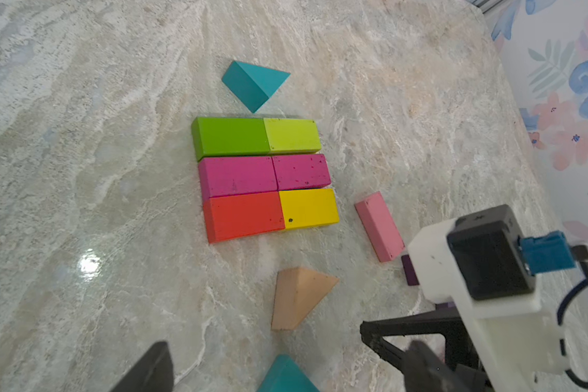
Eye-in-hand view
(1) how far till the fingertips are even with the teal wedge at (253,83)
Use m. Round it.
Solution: 0.23 meters
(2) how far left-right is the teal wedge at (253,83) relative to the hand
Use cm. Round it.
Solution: 3 centimeters left
